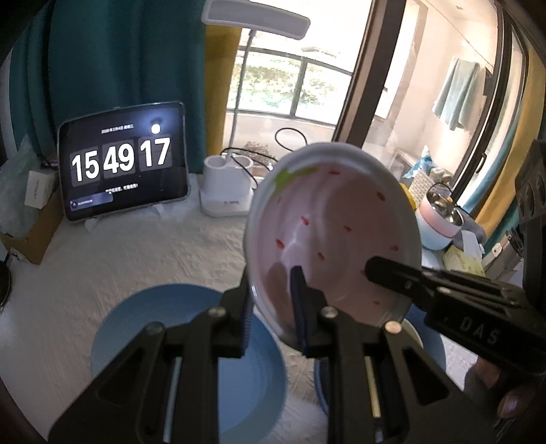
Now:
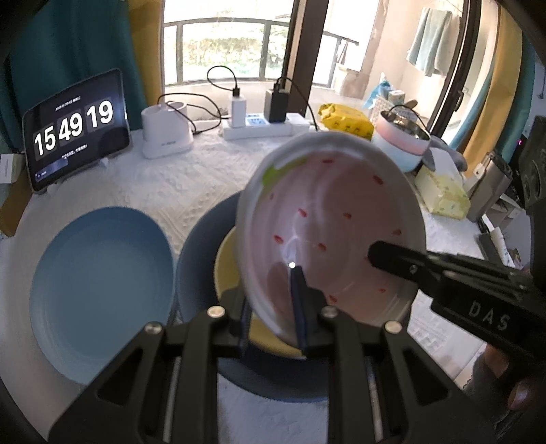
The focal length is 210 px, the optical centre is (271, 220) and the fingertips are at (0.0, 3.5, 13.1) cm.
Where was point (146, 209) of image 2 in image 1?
[220, 283]
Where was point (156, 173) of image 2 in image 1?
[224, 238]
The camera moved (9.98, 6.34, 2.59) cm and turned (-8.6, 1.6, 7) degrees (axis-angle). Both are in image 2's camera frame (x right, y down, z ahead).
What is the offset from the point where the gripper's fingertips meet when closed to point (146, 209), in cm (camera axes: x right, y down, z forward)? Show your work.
Match in image 1: (220, 283)
Lens distortion: too large to triangulate
Depth by eye: about 24.2 cm
Right of the camera: about -16.6 cm
Down from the camera: about -1.4 cm
From the fingertips = (right, down, depth) - fingertips = (-16.6, -1.4, 24.2) - (0.0, 3.5, 13.1) = (-16.6, -4.9, 11.1) cm
Would the fingertips close on that exact spot? no
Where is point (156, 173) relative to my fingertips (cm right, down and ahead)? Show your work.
Match in image 1: (224, 238)
Lens distortion: too large to triangulate
Depth by eye: about 28.8 cm
Right of the camera: about -18.0 cm
Down from the camera: about -7.3 cm
From the fingertips = (right, down, depth) - fingertips = (-18.0, -7.3, 28.8) - (0.0, 3.5, 13.1) = (-18.0, -10.8, 15.7) cm
Would the fingertips close on that exact spot? no
